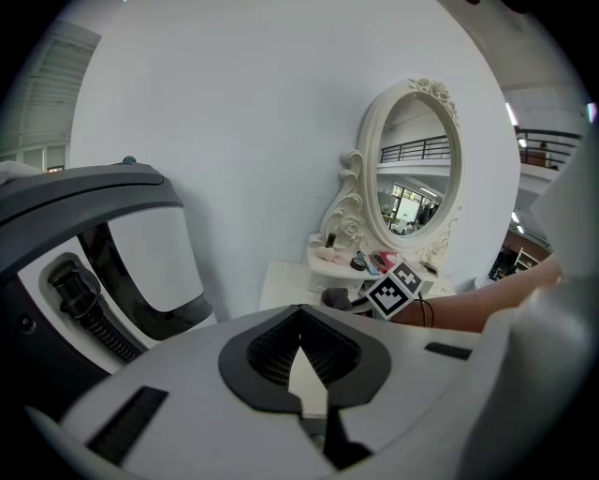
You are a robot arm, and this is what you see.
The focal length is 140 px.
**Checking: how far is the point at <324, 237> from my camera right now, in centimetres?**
45.9cm

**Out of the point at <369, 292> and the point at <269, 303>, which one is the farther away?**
the point at <269, 303>

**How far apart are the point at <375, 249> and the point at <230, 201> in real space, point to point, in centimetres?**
54.8cm

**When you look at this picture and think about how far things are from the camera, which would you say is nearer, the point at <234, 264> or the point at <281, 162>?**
the point at <281, 162>

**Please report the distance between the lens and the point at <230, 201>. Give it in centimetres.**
43.6cm

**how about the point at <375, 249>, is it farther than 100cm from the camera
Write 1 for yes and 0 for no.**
0

